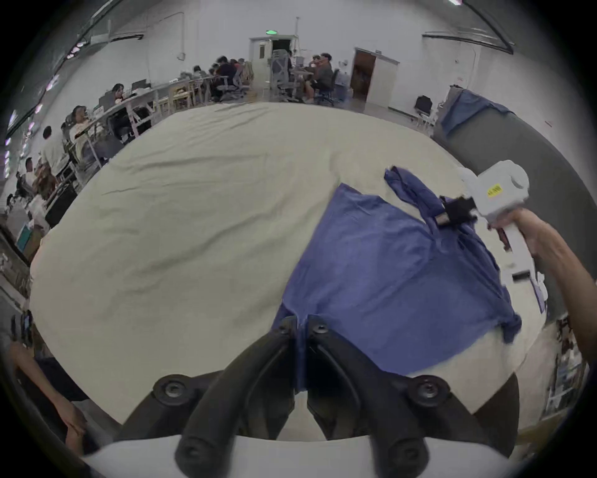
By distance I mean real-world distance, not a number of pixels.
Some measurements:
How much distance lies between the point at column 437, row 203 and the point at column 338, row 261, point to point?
12.1 inches
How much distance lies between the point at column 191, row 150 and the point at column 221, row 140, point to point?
4.1 inches
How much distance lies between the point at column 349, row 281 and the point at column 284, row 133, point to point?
21.0 inches
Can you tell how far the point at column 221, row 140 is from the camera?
19.3 inches
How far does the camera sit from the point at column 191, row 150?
17.5 inches
